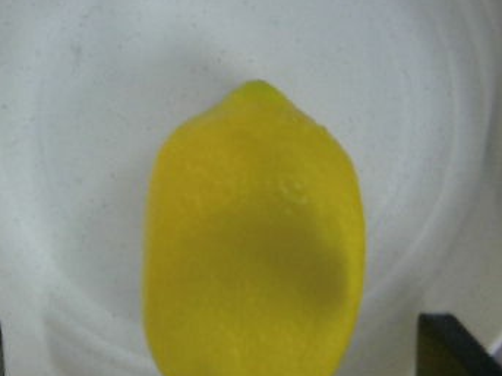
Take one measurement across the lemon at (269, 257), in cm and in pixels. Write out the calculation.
Real size ≈ 5.6 cm
Edges: (143, 253), (364, 260)
Apparent size = sqrt((364 - 143)^2 + (260 - 253)^2) = 221 px
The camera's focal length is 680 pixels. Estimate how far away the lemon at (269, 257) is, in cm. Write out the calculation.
Distance from the camera = focal length * real size / apparent size = 680 * 5.6 / 221 = 17.2 cm
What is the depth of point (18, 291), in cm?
21.0
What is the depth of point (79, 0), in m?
0.206
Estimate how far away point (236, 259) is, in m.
0.162
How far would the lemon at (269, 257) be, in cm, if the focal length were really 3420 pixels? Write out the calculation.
Distance from the camera = focal length * real size / apparent size = 3420 * 5.6 / 221 = 86.7 cm
